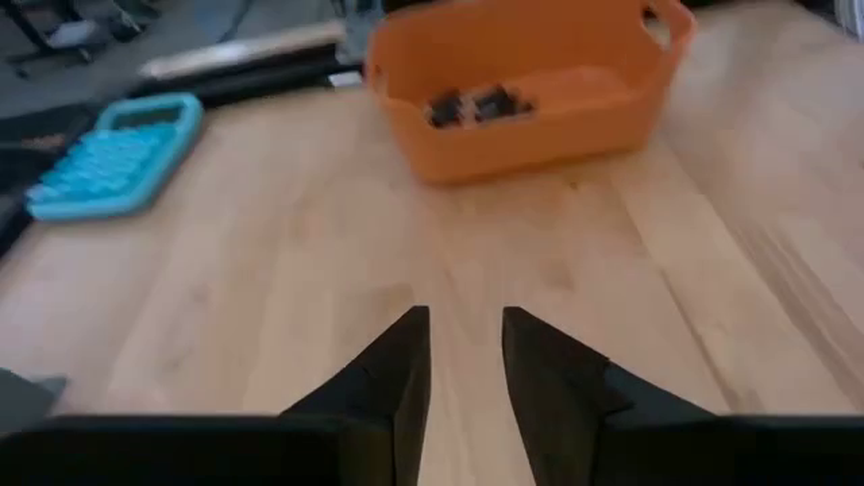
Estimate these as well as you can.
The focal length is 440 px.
**To end up at the orange tray located at (569,51), should the blue calculator be nudged left or right?**
right

**In which vertical direction within the image would the gripper move away from the orange tray located at (569,51)?**
down

